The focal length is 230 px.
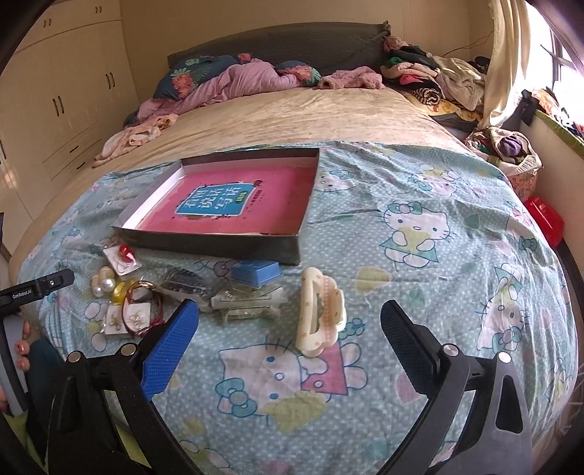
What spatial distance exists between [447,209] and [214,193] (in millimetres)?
365

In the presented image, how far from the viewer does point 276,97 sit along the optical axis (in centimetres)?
106.6

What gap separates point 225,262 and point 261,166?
8.85 inches

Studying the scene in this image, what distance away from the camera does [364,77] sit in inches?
42.15

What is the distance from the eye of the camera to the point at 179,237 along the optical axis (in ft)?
0.775

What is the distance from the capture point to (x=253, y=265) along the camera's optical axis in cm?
20.6

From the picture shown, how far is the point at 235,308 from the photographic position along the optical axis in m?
0.198

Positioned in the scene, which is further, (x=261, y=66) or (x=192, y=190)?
(x=261, y=66)

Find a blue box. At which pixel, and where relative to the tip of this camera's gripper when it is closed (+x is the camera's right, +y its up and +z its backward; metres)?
[257, 272], offset (-0.029, 0.008, -0.061)

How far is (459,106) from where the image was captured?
1008mm

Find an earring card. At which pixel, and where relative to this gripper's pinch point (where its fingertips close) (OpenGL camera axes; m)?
[135, 318], offset (-0.173, -0.051, -0.065)

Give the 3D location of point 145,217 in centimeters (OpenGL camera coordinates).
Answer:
(-26.0, 4.0, -34.0)

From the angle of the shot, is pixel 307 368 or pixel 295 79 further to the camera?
pixel 295 79

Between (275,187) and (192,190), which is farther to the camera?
(192,190)

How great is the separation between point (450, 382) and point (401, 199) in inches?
11.28

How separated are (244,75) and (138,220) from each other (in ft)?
4.400

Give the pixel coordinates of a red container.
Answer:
[544,219]

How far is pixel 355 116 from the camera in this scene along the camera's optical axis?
0.648 meters

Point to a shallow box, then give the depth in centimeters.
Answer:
(208,246), 23.8 centimeters

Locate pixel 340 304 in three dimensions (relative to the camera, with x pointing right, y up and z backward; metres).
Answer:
(0.039, -0.051, -0.168)

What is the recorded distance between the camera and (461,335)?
14.7cm
